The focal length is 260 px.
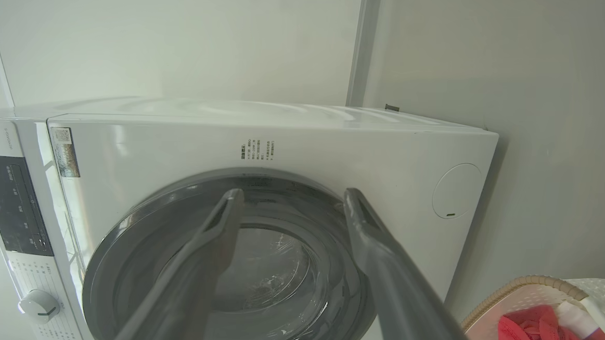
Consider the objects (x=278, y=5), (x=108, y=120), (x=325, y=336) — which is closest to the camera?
(x=108, y=120)

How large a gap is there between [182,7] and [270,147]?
27.84 inches

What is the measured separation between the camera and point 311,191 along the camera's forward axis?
304mm

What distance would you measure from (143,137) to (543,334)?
530 millimetres

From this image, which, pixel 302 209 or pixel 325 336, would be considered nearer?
pixel 302 209

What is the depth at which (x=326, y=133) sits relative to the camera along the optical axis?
0.29 meters

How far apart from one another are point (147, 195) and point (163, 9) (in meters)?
0.71

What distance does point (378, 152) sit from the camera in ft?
1.03

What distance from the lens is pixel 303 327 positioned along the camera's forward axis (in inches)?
18.10

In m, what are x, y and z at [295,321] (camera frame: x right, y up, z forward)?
(-0.013, -0.276, 0.462)

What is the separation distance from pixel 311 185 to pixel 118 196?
0.706ft

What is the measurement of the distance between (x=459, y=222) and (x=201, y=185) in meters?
0.39

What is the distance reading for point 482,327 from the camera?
0.35 metres

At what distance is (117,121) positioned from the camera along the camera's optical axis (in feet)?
0.80

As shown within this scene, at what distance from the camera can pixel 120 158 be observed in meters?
0.26

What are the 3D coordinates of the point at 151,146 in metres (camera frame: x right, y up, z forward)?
(-0.156, 0.024, 0.260)

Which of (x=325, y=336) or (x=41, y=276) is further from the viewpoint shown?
(x=325, y=336)

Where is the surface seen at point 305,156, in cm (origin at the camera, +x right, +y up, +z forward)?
(0.3, 1.6, 29.7)

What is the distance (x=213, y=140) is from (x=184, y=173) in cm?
4.9

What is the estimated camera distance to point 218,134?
0.887 ft

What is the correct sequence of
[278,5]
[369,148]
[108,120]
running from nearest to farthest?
[108,120] → [369,148] → [278,5]

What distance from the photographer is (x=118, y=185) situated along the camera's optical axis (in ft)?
0.89
